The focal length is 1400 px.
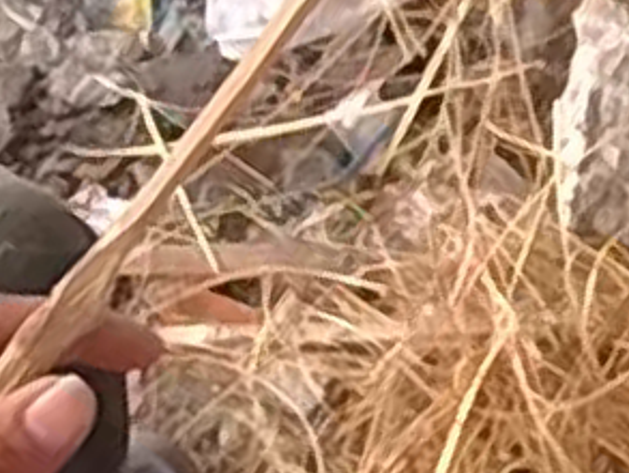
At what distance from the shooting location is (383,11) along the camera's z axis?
1.12 meters

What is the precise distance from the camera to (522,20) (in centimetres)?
110.2

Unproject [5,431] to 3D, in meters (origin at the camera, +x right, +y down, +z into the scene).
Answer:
(-0.070, 0.044, 0.319)

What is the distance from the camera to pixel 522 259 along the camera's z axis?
0.95 m

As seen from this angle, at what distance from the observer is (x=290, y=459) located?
917mm

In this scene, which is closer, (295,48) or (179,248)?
(179,248)

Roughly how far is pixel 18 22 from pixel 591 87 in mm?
482

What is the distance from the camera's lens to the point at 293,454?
918mm

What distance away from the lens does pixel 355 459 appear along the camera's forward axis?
2.959 ft

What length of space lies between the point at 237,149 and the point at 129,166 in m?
0.08

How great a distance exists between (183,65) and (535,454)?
0.45 m

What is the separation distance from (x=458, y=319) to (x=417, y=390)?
5.7 centimetres

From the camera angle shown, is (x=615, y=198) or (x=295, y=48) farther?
(x=295, y=48)

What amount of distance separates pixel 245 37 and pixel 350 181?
0.540ft

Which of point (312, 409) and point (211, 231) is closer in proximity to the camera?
point (312, 409)

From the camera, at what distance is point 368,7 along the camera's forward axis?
3.684ft

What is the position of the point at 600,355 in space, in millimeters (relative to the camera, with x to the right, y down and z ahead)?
(188, 78, 910)

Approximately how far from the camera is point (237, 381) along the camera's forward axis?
0.96 m

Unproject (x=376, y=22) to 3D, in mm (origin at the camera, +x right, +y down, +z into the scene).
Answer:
(50, -169, 1122)

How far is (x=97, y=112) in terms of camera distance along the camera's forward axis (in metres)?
1.11

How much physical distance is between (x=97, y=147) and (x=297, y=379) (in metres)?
0.26
